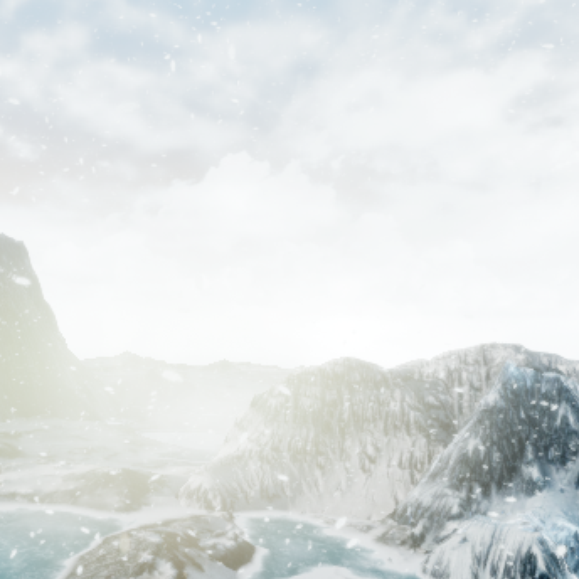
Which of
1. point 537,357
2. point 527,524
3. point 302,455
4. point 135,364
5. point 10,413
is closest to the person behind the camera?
point 527,524

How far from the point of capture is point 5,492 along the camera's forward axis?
53.7 ft

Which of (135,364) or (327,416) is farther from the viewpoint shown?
(135,364)

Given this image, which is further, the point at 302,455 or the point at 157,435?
the point at 157,435

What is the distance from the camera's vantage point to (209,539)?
1334cm

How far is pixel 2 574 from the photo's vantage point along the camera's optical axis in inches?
443

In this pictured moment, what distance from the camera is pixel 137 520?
15.4 m

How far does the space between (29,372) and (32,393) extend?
1.52m

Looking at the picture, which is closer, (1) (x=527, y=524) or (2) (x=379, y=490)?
(1) (x=527, y=524)

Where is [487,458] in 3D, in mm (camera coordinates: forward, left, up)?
(17668, -5927, -5354)

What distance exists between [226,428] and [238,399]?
12409mm

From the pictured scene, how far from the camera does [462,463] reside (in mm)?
17549

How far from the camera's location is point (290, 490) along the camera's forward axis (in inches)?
735

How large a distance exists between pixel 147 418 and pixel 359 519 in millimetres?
22116

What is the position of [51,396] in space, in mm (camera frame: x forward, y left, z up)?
(33756, 16142, -7322)

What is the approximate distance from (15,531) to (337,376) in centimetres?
1334

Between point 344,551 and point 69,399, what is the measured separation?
25.7 meters

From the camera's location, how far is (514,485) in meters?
16.9

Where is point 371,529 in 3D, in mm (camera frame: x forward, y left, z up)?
(16241, -2318, -7236)

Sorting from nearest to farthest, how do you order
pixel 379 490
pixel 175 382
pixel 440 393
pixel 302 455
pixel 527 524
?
pixel 527 524 → pixel 379 490 → pixel 302 455 → pixel 440 393 → pixel 175 382

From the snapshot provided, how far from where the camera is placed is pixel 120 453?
24349mm

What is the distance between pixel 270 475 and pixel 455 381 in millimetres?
8974

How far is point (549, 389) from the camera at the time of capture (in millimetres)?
20033
